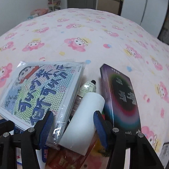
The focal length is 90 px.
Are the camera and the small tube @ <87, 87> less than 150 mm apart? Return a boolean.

False

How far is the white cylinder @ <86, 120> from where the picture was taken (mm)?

119 mm.

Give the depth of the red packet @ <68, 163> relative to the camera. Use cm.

10.4 cm.

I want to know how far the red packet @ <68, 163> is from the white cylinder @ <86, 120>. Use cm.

8.4 cm.

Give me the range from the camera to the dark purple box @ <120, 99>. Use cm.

16.7 cm.

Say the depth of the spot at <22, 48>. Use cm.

27.1 cm.

